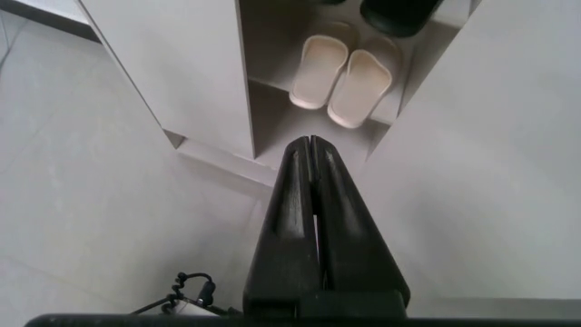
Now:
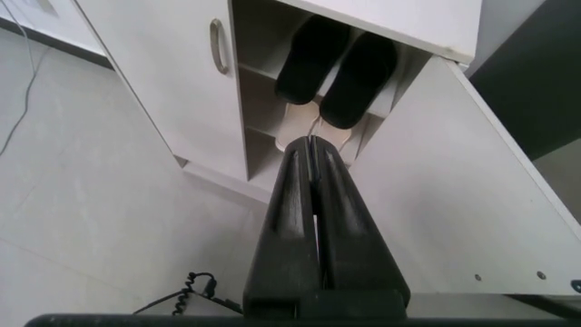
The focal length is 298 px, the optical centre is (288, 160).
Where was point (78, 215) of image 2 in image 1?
[52, 207]
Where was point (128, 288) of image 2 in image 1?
[108, 294]
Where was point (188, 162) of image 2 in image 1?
[183, 140]
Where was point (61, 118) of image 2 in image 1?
[38, 98]
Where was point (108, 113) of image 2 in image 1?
[92, 91]
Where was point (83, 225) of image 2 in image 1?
[57, 219]
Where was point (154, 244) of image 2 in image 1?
[141, 240]
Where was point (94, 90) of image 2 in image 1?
[77, 66]
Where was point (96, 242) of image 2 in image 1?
[72, 238]
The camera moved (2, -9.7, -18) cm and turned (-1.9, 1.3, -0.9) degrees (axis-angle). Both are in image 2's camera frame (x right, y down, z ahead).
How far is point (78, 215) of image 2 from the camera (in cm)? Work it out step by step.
Match in image 1: (52, 207)
Lens distortion: small
Without the rotation = (52, 207) rotated by (1.9, -1.3, 0.9) degrees = (41, 194)
Parallax in x = 41 - 78 = -37 px
Pixels from centre = 41 - 288 = -247 px
Depth = (focal length * move right - pixels from centre * move ahead) / parallax = (298 * 2 - (-247) * (-18)) / (-37) = (596 - 4446) / (-37) = -3850 / (-37) = 104.1 cm
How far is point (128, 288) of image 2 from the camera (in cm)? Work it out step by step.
Match in image 1: (108, 294)
Lens distortion: small
Without the rotation = (108, 294) rotated by (1.9, -1.3, 0.9) degrees = (99, 281)
Parallax in x = 99 - 128 = -29 px
Pixels from centre = 99 - 288 = -189 px
Depth = (focal length * move right - pixels from centre * move ahead) / parallax = (298 * 2 - (-189) * (-18)) / (-29) = (596 - 3402) / (-29) = -2806 / (-29) = 96.8 cm
